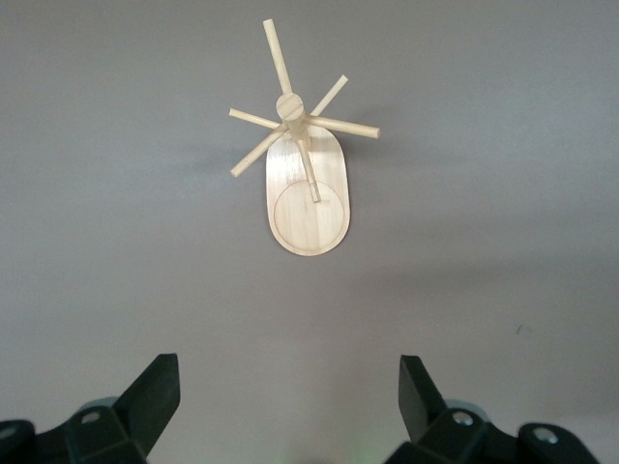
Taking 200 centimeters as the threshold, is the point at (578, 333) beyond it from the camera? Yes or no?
No.

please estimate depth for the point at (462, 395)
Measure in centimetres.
Close to 67.9 centimeters.

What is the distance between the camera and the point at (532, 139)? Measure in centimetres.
62.1 centimeters, roughly.

